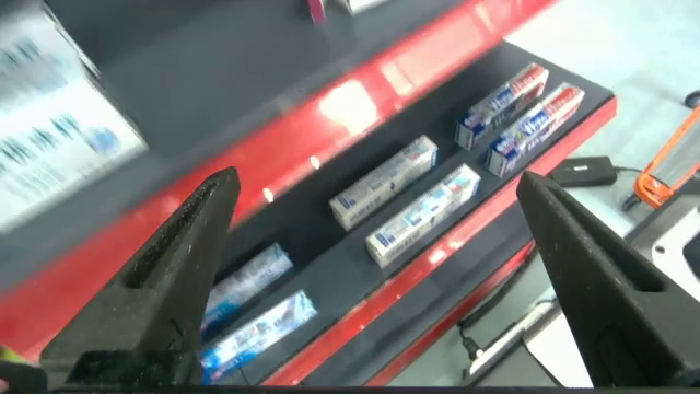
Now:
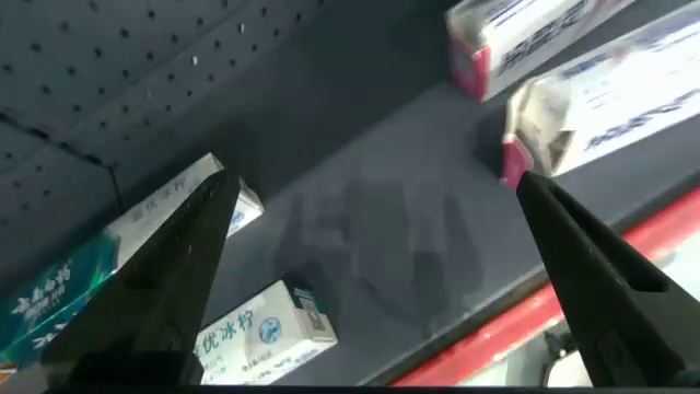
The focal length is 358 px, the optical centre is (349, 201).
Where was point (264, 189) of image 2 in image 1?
[104, 59]
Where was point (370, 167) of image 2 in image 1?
[207, 29]
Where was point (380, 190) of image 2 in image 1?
[213, 41]
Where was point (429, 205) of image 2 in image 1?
[255, 42]
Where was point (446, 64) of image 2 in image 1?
out of view
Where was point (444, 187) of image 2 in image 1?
[269, 30]
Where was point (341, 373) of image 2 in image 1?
[150, 167]
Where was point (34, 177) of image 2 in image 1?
out of view
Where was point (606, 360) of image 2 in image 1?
on the gripper
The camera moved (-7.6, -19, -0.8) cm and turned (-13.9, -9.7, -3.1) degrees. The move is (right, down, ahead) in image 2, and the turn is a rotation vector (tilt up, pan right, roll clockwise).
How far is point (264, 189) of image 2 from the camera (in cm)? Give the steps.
Same point in image 1: (104, 59)
Lens distortion: small
Corrected for the turn = (104, 59) rotated by (13.9, 9.7, 3.1) degrees = (169, -46)
Disparity in y = -46 - 189 = -235 px
Pixels from centre = -46 - 201 = -247 px
Depth = (focal length × move down - pixels from centre × move ahead) / disparity = (358 × (-19) - (-247) × (-0.8)) / (-235) = (-6802 - 197.6) / (-235) = -6999.6 / (-235) = 29.8 cm
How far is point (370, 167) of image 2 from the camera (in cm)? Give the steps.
Same point in image 1: (207, 29)
Lens distortion: small
Corrected for the turn = (207, 29) rotated by (13.9, 9.7, 3.1) degrees = (269, -88)
Disparity in y = -88 - 167 = -255 px
Pixels from centre = -88 - 201 = -289 px
Depth = (focal length × move down - pixels from centre × move ahead) / disparity = (358 × (-19) - (-289) × (-0.8)) / (-255) = (-6802 - 231.2) / (-255) = -7033.2 / (-255) = 27.6 cm
